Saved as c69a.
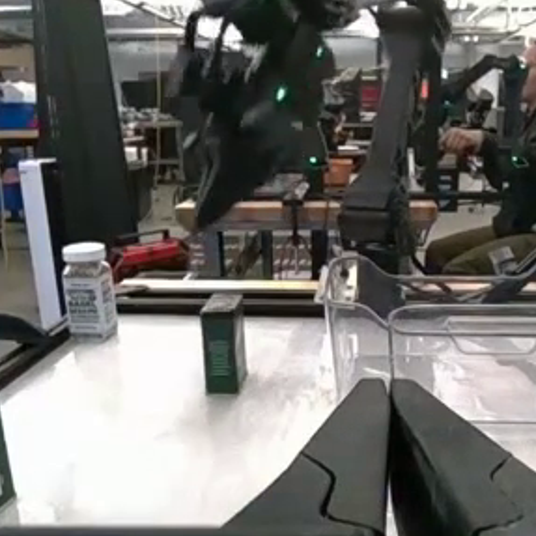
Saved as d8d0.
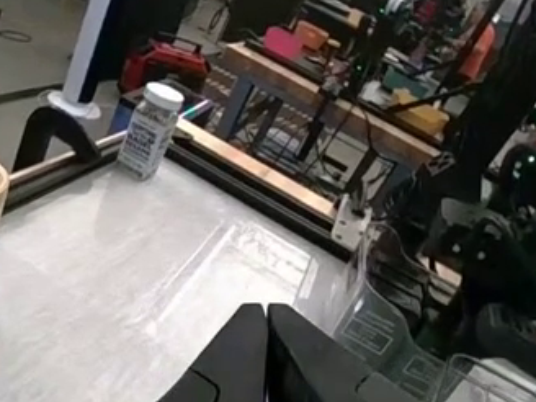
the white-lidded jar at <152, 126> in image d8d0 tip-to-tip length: 4.4 inches
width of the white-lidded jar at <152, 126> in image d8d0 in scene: 2.0 inches
